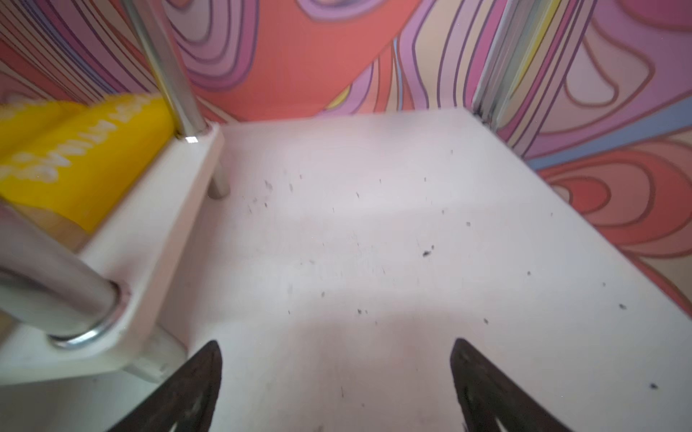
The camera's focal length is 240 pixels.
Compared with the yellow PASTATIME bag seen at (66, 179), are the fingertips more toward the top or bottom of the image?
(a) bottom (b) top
a
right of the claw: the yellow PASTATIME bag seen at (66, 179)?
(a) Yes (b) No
b
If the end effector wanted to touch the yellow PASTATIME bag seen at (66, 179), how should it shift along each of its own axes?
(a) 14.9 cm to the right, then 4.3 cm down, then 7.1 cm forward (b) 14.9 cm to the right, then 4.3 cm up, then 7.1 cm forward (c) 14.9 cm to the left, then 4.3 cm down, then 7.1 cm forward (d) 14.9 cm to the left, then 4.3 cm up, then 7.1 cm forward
d
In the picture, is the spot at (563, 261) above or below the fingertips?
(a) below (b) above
b
